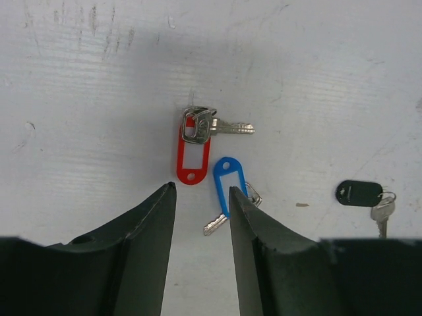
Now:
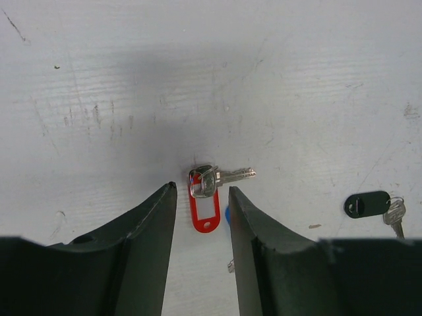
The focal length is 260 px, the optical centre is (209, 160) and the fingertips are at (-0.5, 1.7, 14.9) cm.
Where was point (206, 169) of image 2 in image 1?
[202, 110]
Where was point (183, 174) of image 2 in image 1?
[177, 113]
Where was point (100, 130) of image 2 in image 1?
[94, 37]
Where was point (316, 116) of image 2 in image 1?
[328, 85]
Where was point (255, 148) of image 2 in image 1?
[259, 103]
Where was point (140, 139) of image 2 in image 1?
[137, 61]
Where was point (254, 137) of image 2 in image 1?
[261, 90]
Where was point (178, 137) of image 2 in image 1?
[179, 69]
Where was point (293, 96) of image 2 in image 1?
[311, 56]
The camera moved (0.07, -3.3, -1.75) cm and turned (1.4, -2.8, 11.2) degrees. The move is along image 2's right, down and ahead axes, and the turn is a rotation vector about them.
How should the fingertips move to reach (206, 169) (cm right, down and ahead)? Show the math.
Match in image 1: (202, 110)
Lens distortion: small
With the camera's turn undone = (202, 110) rotated by (-1.4, 2.8, -11.2) degrees = (206, 118)
Disparity in y = 118 − 169 = -51 px
Pixels from centre = 118 − 160 = -42 px
Depth = (focal length × move down − pixels from centre × move ahead) ÷ disparity = (260 × (-3.3) − (-42) × (-1.75)) ÷ (-51) = (-858 − 73.5) ÷ (-51) = -931.5 ÷ (-51) = 18.3 cm
Right of the camera = (x − centre x) × depth ÷ focal length = (206 − 209) × 18.3 ÷ 260 = -0.2 cm
Down from the camera = (y − centre y) × depth ÷ focal length = (169 − 160) × 18.3 ÷ 260 = 0.6 cm
Offset = (right, down, depth) − fingertips = (-0.2, 0.6, 18.3) − (-0.5, 1.7, 14.9) = (0.3, -1.1, 3.4) cm
Between the fingers? no
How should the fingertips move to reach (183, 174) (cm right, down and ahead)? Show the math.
Match in image 1: (177, 113)
Lens distortion: small
With the camera's turn undone = (177, 113) rotated by (-1.4, 2.8, -11.2) degrees = (182, 126)
Disparity in y = 126 − 174 = -48 px
Pixels from centre = 126 − 160 = -34 px
Depth = (focal length × move down − pixels from centre × move ahead) ÷ disparity = (260 × (-3.3) − (-34) × (-1.75)) ÷ (-48) = (-858 − 59.5) ÷ (-48) = -917.5 ÷ (-48) = 19.1 cm
Right of the camera = (x − centre x) × depth ÷ focal length = (183 − 209) × 19.1 ÷ 260 = -1.9 cm
Down from the camera = (y − centre y) × depth ÷ focal length = (174 − 160) × 19.1 ÷ 260 = 1.0 cm
Offset = (right, down, depth) − fingertips = (-1.9, 1.0, 19.1) − (-0.5, 1.7, 14.9) = (-1.4, -0.7, 4.2) cm
Between the fingers? no
